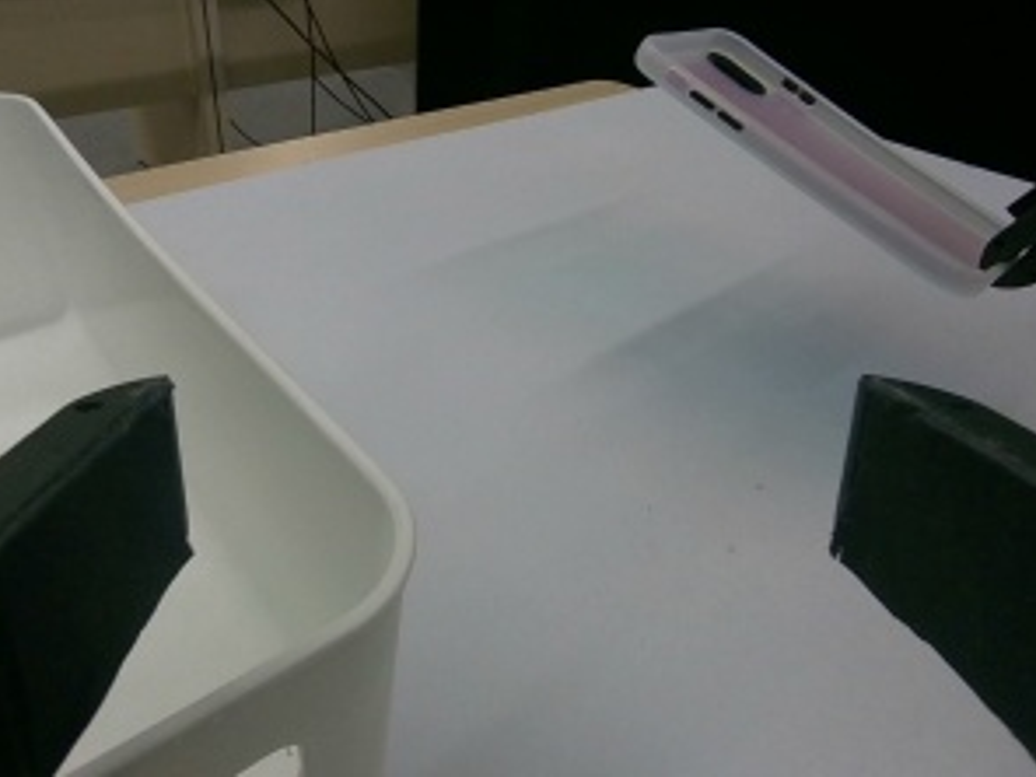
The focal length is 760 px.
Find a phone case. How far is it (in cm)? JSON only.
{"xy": [712, 68], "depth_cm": 29.6}
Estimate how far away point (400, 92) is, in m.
1.97
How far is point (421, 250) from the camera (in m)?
0.40
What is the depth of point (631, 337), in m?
0.34
